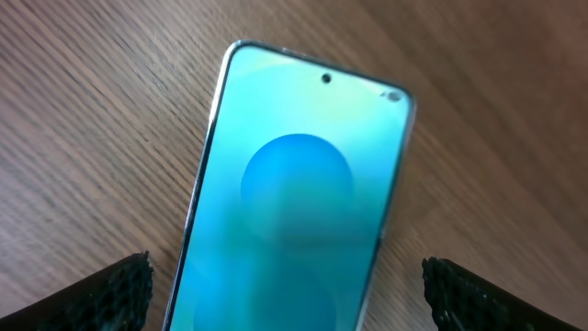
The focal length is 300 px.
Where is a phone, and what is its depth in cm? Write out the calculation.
Pixel: (310, 122)
Edge pixels: (196, 182), (382, 229)
Apparent size = sqrt((382 - 196)**2 + (229 - 182)**2) = 192 px
Real size ~ 7.3 cm
Distance = focal length * real size / apparent size = 300 * 7.3 / 192 = 11.4 cm
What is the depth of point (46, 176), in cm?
10.2
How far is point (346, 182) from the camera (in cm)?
11.3
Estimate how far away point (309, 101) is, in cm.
10.9
